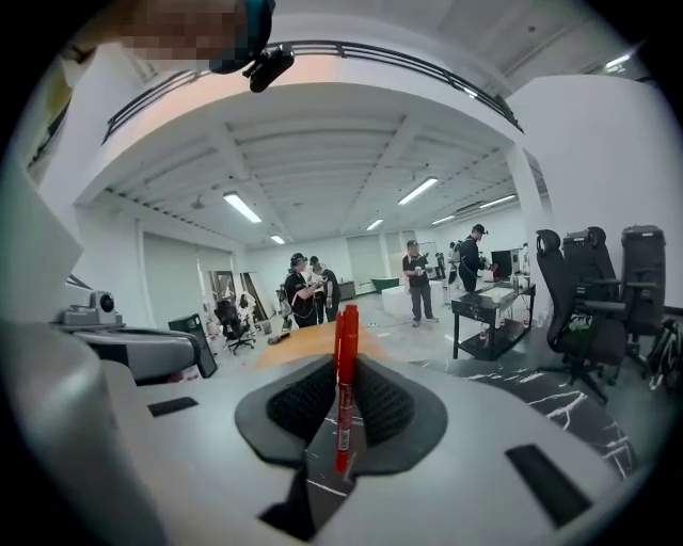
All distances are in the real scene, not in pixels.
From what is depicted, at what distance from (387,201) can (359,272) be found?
2684 millimetres

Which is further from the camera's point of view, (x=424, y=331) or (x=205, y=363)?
(x=424, y=331)

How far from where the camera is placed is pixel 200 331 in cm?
209.1

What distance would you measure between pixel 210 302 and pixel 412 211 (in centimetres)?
688.4

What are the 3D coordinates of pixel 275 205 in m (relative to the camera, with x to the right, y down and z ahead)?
(-1.476, -1.471, 3.156)

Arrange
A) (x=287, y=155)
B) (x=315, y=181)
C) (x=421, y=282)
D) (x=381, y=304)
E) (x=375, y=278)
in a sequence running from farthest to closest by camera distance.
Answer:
(x=375, y=278)
(x=381, y=304)
(x=421, y=282)
(x=315, y=181)
(x=287, y=155)

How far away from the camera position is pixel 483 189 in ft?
11.067

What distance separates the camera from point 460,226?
4.986m

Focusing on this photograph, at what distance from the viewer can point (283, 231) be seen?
4522 millimetres

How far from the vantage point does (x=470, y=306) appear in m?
1.275

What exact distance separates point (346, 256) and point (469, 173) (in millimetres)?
4362

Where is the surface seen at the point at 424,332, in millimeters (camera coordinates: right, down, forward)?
(1552, 1144, 2866)

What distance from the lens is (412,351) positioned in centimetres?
233.8

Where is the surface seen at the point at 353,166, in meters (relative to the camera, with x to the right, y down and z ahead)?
(0.146, -1.716, 2.308)

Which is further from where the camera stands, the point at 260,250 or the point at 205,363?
the point at 260,250

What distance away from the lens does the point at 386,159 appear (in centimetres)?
205.4

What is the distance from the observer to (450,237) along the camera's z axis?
17.494 ft

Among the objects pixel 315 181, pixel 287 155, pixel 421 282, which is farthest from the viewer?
pixel 421 282

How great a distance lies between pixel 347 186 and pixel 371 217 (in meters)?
2.199

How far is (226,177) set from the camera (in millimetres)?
1789

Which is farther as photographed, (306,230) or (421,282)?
(306,230)

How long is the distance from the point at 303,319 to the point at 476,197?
5945 mm

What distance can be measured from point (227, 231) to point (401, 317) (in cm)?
524.3
